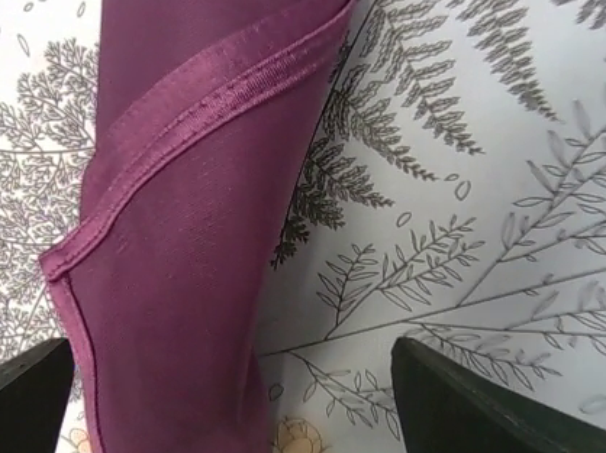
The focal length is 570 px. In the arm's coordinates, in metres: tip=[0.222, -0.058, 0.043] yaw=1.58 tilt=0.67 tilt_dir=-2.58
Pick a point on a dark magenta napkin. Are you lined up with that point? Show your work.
Dark magenta napkin: at (226, 15)
Spot straight below the gripper: (230, 351)
Gap right in the image ≈ -0.001 m
Gap up in the image ≈ 0.081 m
Image right, in the arm's axes = (cos(yaw), sin(yaw)) = (cos(1.58), sin(1.58)) = (-0.009, 1.000)
Image up, in the arm's axes = (-sin(yaw), cos(yaw)) = (-1.000, -0.009)
Move = gap right · image right + gap up · image up = -0.001 · (-0.009, 1.000) + 0.081 · (-1.000, -0.009) = (-0.081, -0.002) m
Goal = tip + move = (0.222, -0.058) + (-0.081, -0.002) = (0.141, -0.060) m
Distance to move = √((-0.081)² + (-0.002)²) = 0.081 m
Lined up (within 0.02 m)? 0.081 ≥ 0.02, so no
